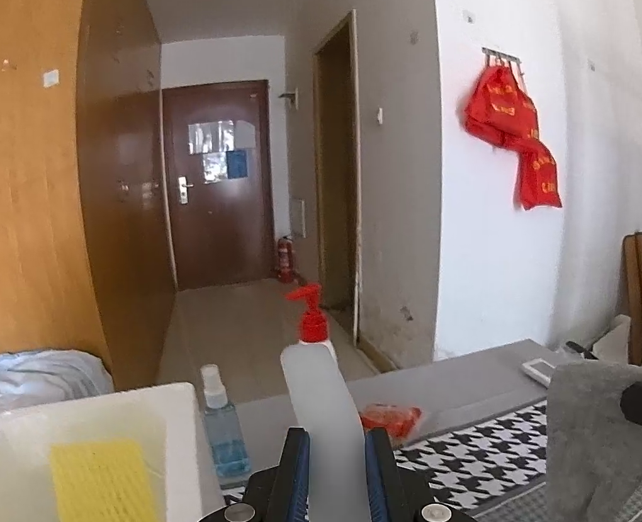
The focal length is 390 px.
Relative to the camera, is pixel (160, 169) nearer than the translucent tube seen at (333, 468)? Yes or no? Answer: no
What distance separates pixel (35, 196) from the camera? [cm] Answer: 106.9 centimeters
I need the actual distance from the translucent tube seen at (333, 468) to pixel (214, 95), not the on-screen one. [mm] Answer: 3910 millimeters
